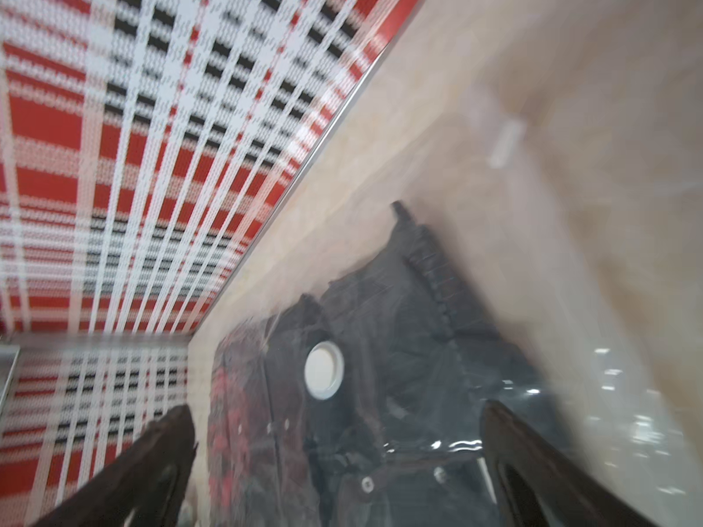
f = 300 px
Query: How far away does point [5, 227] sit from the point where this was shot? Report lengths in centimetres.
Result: 46.5 centimetres.
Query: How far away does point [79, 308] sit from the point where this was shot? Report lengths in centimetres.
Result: 68.4 centimetres.
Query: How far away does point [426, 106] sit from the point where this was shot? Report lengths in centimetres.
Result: 33.8 centimetres.
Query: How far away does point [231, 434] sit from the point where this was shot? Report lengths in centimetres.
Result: 55.7 centimetres.
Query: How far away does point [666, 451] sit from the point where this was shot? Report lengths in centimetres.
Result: 17.3 centimetres.
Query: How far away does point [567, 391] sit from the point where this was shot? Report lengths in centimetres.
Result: 20.9 centimetres.
